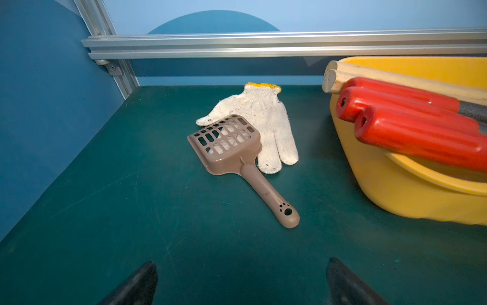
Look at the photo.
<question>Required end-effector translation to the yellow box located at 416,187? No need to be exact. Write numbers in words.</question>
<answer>right fourteen centimetres; up one centimetre; forward five centimetres</answer>
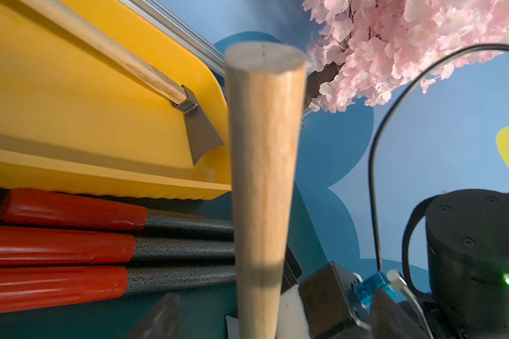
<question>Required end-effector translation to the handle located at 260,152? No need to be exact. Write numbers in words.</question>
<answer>left zero centimetres; up six centimetres; back one centimetre</answer>
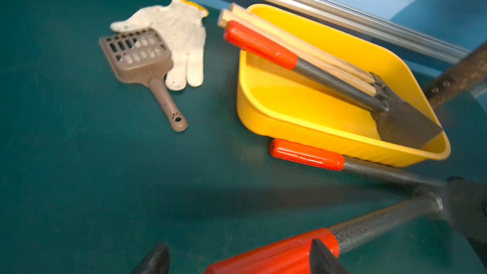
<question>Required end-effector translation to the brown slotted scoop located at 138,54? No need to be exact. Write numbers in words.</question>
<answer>left fourteen centimetres; up five centimetres; forward twenty-four centimetres</answer>
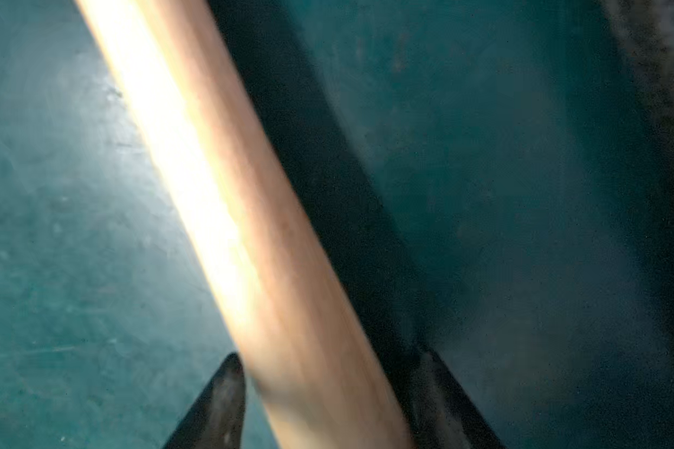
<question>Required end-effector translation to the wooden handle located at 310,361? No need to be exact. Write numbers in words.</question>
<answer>left one centimetre; up two centimetres; back one centimetre</answer>
